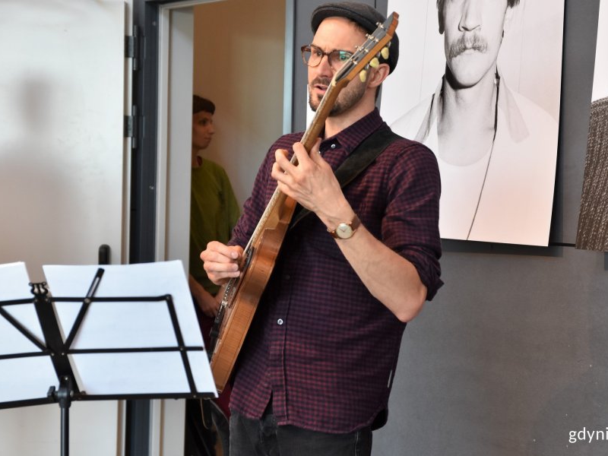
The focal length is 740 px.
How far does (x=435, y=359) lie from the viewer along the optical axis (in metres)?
2.44

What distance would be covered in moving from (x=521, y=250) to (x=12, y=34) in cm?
225

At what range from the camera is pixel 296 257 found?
159 centimetres

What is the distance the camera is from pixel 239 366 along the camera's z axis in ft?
5.46

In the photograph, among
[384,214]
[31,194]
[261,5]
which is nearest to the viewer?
[384,214]

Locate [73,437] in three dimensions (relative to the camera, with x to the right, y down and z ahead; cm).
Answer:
(-98, 89, 314)

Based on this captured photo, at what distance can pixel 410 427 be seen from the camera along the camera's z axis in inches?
98.2

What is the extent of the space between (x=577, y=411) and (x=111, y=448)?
77.0 inches

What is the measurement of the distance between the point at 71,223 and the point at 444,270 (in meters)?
1.62

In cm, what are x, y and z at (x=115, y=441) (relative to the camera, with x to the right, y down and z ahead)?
(-80, 91, 314)

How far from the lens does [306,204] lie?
1.35 m

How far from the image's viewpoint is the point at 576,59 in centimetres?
210

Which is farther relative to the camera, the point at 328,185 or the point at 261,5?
the point at 261,5

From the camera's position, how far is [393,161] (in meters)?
1.55

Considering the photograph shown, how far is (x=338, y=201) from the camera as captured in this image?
1.33 meters

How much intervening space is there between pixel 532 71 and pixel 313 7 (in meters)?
0.89

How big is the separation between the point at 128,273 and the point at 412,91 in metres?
1.30

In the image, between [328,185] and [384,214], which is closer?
[328,185]

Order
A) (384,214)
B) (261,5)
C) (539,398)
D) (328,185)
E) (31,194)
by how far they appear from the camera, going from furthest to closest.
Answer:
(261,5) > (31,194) > (539,398) > (384,214) > (328,185)

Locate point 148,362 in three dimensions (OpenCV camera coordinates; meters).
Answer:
(-0.35, 0.31, 1.68)

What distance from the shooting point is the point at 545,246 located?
7.11ft

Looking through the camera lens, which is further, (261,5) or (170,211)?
(261,5)

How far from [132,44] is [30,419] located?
1653 mm
